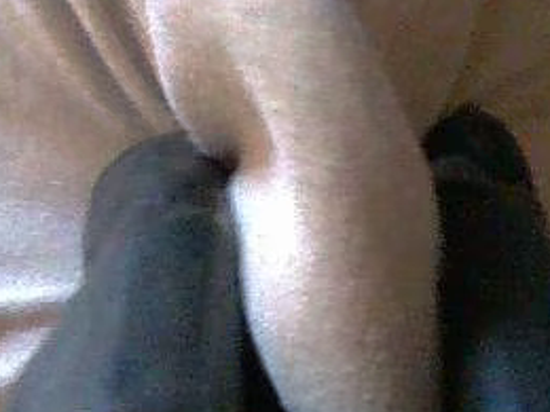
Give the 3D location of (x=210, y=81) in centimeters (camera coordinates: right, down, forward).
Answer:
(-0.5, -0.9, 6.5)

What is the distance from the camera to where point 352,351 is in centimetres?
5.6

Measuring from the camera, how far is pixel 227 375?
52 mm

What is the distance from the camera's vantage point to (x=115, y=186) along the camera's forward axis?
0.239 ft

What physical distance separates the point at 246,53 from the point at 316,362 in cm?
2.2

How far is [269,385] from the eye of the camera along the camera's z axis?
60 millimetres

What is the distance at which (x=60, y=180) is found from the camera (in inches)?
3.76

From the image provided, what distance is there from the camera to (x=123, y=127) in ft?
0.29

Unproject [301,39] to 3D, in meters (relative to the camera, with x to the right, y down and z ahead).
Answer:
(0.002, -0.011, 0.060)

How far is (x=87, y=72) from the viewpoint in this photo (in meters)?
0.09

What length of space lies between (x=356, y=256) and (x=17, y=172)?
0.05 meters

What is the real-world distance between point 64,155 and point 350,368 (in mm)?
50

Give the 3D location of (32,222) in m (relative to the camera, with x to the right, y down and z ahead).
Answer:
(-0.027, 0.002, 0.096)

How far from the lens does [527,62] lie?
0.299 feet

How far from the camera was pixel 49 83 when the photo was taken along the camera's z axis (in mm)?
90
